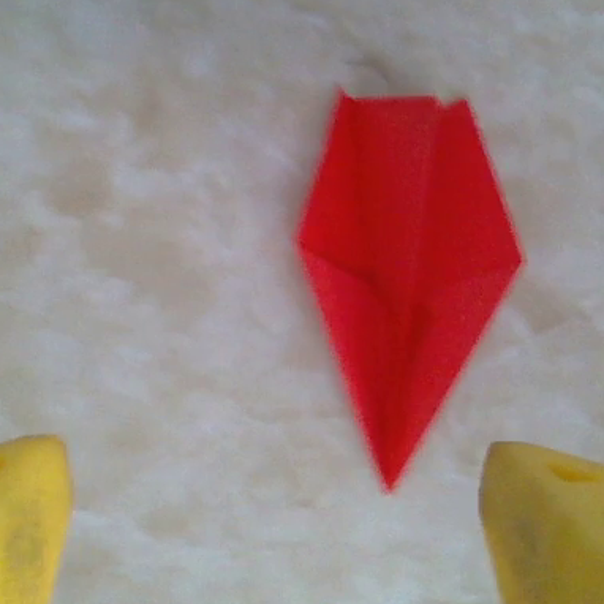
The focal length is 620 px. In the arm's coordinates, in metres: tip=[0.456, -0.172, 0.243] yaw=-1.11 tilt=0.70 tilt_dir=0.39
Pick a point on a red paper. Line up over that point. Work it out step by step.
Red paper: at (410, 250)
Going straight down, the gripper lands at: (246, 418)
Offset right in the image ≈ 0.077 m
Offset up in the image ≈ 0.080 m
Image right, in the arm's axes = (cos(yaw), sin(yaw)) = (cos(-1.11), sin(-1.11)) = (0.445, -0.896)
Image up, in the arm's axes = (-sin(yaw), cos(yaw)) = (0.896, 0.445)
Move = offset right * image right + offset up * image up = 0.077 * (0.445, -0.896) + 0.080 * (0.896, 0.445) = (0.106, -0.033) m
New position = tip + move = (0.456, -0.172) + (0.106, -0.033) = (0.562, -0.205) m
Distance to move = sqrt(0.106^2 + (-0.033)^2) = 0.111 m
Lined up before moving (within 0.02 m)? 0.111 >= 0.02, so no
